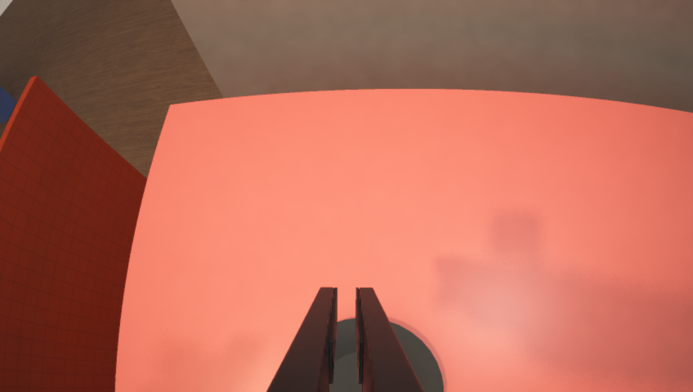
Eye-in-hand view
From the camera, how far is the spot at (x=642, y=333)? 11 inches
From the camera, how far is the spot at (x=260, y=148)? 17 inches
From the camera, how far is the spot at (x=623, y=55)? 20 inches
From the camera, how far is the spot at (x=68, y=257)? 19 inches
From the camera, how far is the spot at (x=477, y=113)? 17 inches
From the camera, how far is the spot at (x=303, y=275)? 14 inches
